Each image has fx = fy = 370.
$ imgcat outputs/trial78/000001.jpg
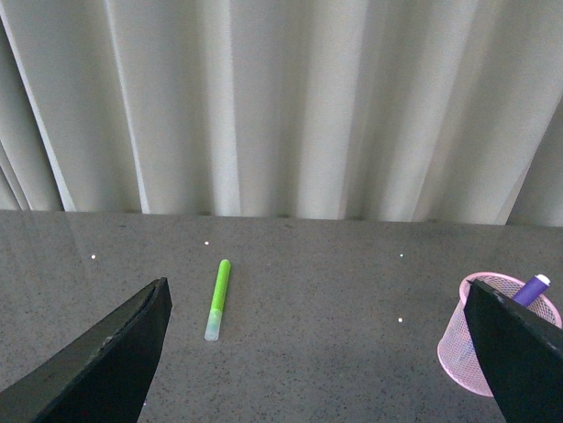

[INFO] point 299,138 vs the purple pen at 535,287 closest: purple pen at 535,287
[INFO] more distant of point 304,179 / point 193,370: point 304,179
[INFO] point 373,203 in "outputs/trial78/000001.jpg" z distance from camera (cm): 68.7
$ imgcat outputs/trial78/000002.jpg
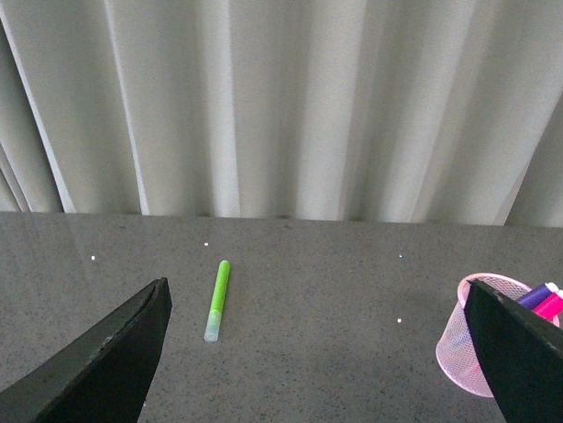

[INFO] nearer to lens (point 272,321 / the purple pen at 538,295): purple pen at 538,295
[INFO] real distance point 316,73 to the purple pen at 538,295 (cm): 39.2
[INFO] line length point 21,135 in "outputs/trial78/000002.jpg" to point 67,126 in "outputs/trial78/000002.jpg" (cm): 7.9
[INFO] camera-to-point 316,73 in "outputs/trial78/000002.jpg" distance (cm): 53.6
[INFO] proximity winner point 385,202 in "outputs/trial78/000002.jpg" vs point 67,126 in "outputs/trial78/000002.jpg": point 67,126 in "outputs/trial78/000002.jpg"
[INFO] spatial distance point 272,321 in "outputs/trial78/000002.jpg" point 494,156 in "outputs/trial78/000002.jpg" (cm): 45.8
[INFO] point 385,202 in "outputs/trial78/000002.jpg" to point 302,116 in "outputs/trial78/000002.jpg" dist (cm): 22.4
